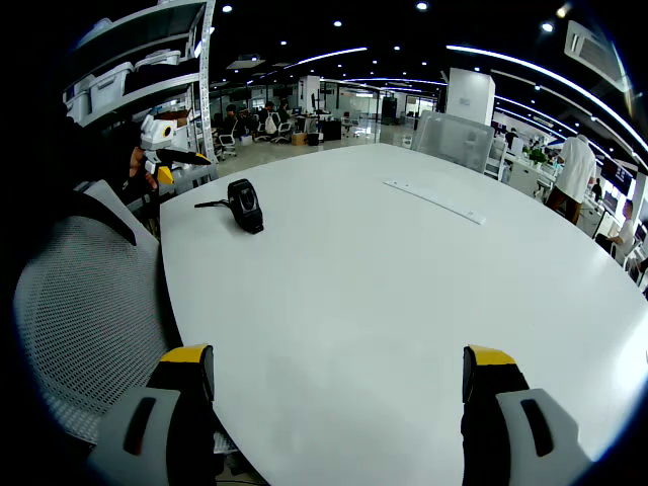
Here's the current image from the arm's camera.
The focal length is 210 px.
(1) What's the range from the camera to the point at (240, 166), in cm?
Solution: About 323.0 centimetres from the camera.
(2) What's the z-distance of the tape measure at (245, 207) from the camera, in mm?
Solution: It's about 364 millimetres away.
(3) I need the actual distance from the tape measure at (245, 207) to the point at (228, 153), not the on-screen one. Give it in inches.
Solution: approx 174.8 inches
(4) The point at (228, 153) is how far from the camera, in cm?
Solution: Somewhere near 381.4 centimetres.
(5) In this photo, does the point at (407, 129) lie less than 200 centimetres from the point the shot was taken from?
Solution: nope
